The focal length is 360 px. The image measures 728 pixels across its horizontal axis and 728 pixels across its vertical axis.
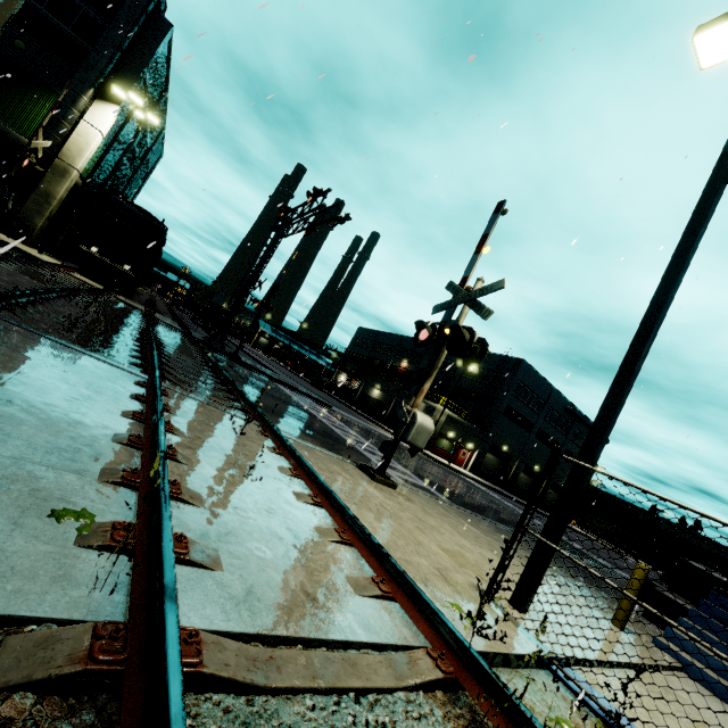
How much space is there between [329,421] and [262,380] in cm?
480

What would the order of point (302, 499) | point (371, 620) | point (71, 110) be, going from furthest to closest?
point (71, 110) > point (302, 499) > point (371, 620)

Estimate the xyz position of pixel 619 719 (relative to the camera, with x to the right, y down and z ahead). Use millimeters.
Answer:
(1839, 2560, 2621)

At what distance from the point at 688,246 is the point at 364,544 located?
582 cm

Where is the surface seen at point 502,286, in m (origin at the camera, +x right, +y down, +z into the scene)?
(2.94, -1.65, 7.73)

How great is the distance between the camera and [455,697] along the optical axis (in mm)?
2418

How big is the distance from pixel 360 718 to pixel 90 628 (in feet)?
4.51

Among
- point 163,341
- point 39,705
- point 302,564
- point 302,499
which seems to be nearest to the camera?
point 39,705

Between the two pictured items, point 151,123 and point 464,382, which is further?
point 464,382

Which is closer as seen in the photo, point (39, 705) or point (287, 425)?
point (39, 705)

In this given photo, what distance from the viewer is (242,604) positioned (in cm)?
213

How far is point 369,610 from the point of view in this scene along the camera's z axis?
2.78 meters

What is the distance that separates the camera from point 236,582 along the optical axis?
228 centimetres

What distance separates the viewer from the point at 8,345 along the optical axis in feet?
13.6

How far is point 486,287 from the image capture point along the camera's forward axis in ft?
26.5

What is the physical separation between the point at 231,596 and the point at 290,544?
3.35 feet

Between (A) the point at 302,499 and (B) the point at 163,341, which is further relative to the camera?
(B) the point at 163,341

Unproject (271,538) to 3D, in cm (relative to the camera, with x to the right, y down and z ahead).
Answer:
(-78, 146, 305)

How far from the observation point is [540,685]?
3385mm

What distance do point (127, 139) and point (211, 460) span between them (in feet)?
105

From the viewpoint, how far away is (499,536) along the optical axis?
9469 mm

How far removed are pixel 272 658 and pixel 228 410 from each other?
17.6 ft

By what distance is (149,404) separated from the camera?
459 cm
